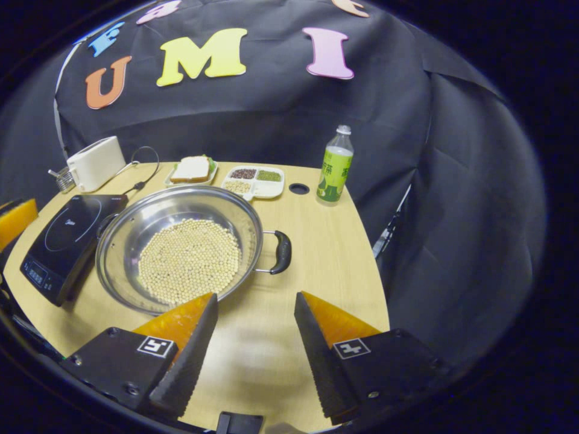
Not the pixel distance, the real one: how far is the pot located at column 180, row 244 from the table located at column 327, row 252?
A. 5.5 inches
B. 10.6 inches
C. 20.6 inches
B.
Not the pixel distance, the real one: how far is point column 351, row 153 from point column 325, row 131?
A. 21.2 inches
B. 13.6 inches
B.
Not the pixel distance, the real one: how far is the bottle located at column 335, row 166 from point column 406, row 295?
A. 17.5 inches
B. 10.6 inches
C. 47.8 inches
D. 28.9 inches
D.
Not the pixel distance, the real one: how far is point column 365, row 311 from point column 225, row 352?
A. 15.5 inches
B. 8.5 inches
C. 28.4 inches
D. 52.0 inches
B.
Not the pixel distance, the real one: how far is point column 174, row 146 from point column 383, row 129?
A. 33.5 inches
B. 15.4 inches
A.
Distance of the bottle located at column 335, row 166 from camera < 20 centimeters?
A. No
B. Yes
A.
